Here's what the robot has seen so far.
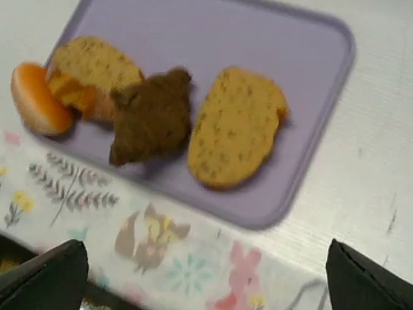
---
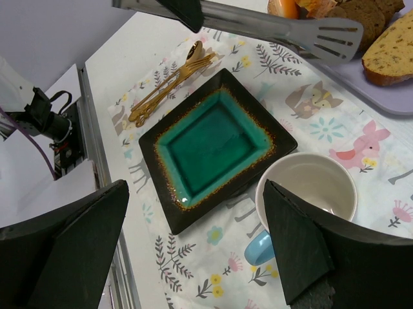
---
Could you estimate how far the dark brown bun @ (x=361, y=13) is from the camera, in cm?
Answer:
31.0 cm
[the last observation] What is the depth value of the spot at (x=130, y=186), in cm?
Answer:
46.7 cm
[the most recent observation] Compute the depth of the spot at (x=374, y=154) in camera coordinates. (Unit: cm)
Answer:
28.7 cm
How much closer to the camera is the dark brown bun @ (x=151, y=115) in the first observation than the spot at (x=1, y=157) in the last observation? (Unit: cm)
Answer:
42.4 cm
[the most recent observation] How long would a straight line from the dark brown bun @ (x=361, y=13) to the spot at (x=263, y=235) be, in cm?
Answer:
29.9 cm
